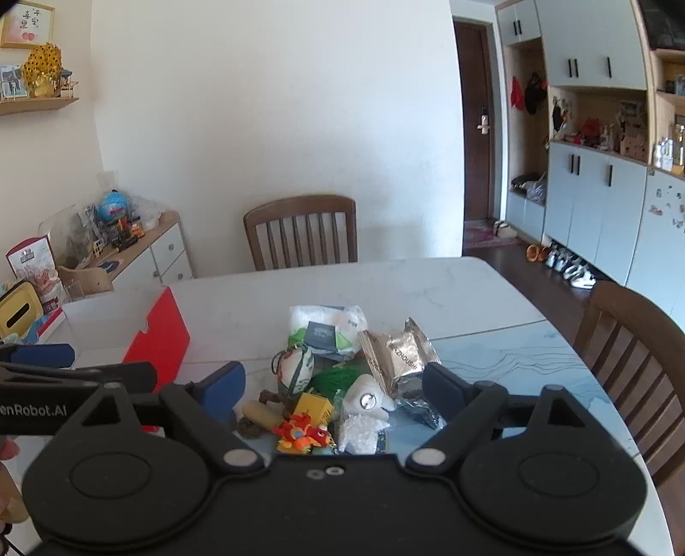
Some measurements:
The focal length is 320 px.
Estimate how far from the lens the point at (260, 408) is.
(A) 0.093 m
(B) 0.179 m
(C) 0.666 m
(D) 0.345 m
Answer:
(D)
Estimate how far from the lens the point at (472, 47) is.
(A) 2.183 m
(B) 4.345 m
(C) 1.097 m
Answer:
(A)
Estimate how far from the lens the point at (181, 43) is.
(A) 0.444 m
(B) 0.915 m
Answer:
(B)
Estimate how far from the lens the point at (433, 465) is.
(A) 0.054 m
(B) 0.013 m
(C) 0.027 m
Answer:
(A)
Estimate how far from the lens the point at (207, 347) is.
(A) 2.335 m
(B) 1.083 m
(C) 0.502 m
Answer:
(C)
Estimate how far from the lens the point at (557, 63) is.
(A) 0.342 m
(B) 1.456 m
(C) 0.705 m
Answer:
(B)
